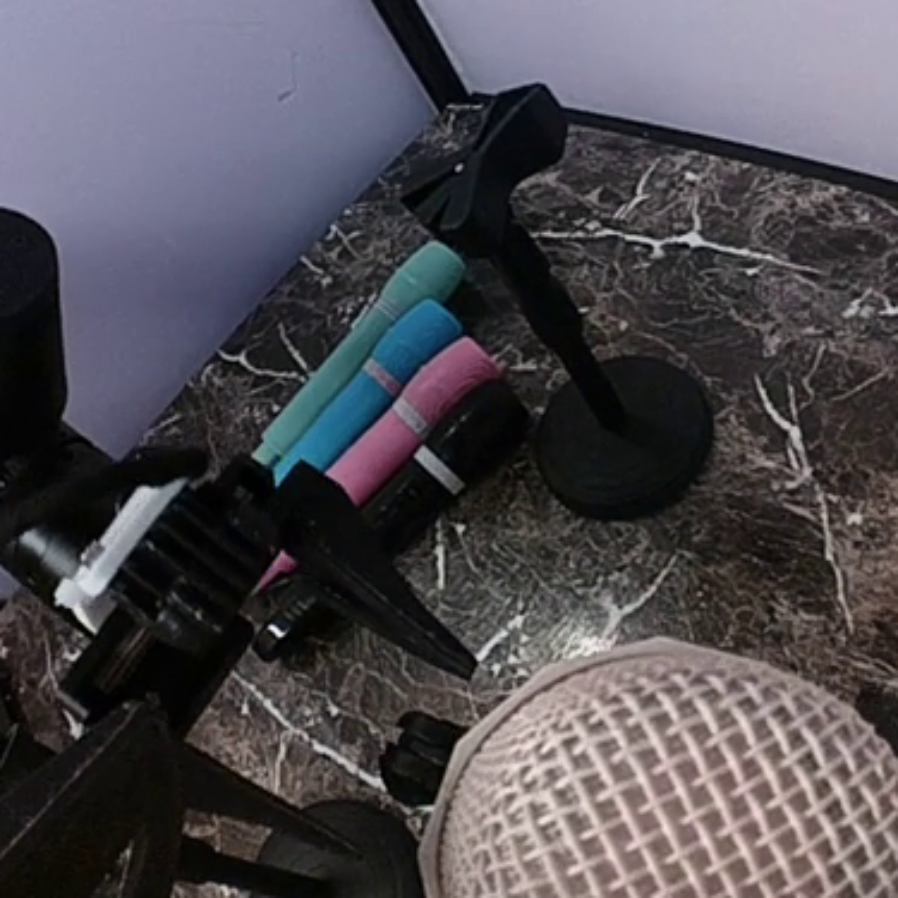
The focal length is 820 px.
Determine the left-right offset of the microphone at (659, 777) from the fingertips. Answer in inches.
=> 0.5 inches right
